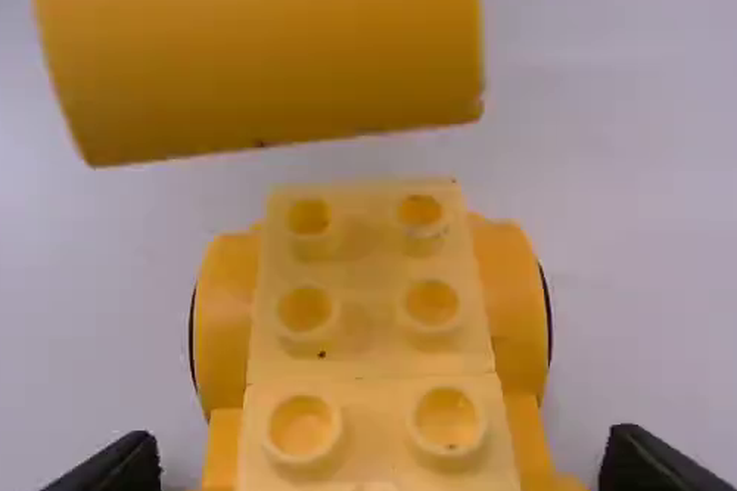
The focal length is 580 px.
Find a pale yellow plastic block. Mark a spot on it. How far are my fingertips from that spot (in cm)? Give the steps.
Where the fingertips would meet: pixel (384, 460), depth ~ 9.5 cm
Pale yellow plastic block: pixel (381, 484), depth ~ 6.4 cm
Ahead = object depth - fingertip depth = 6.4 - 9.5 = -3.1 cm
Right of the fingertips ~ -0.1 cm
Down from the fingertips ~ -0.9 cm
Straight-line distance = sqrt(ahead**2 + right**2 + down**2) = sqrt((-3.1)**2 + (-0.1)**2 + (-0.9)**2) = 3.2 cm
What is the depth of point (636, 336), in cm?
12.4
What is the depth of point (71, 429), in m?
0.11
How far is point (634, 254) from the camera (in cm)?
13.9
